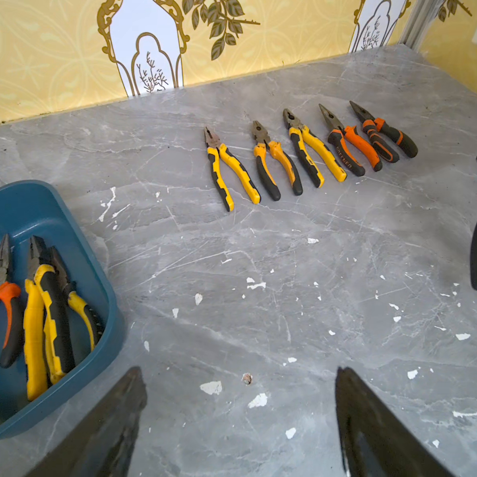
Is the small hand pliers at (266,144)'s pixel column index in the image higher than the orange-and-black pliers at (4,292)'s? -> yes
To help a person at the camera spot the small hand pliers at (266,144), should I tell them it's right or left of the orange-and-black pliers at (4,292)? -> right
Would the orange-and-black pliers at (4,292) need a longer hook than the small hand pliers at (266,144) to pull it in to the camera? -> no
